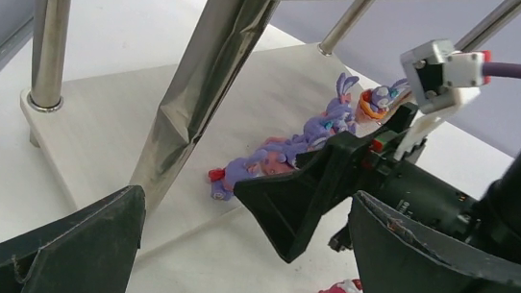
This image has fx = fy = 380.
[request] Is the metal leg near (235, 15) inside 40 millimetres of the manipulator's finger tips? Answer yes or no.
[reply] No.
